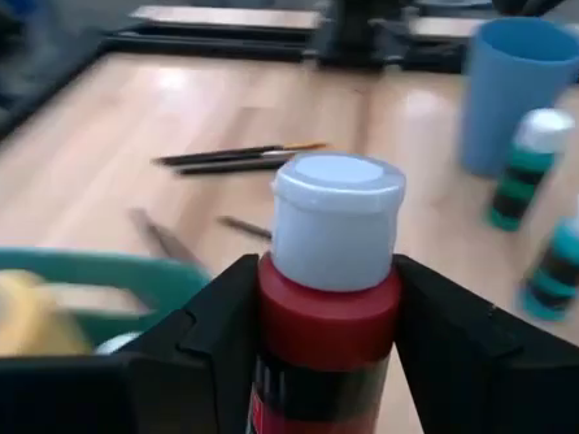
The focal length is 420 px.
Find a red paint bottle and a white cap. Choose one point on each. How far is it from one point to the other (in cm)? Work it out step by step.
Red paint bottle: pixel (329, 280), depth ≈ 8.1 cm
White cap: pixel (338, 189), depth ≈ 7.6 cm
Gap in the image plane ≈ 1.7 cm
Depth gap = 8.1 - 7.6 = 0.5 cm
Total distance = sqrt(gap in the image plane^2 + depth gap^2) = sqrt(1.7^2 + 0.5^2) = 1.8 cm
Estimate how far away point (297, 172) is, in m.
0.083
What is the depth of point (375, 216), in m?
0.078
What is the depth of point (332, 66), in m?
0.565
